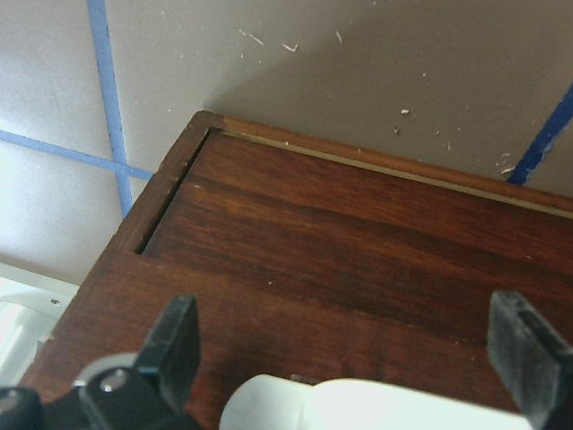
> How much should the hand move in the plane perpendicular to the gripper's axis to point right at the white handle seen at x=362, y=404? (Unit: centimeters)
right 0.8 and down 4.1
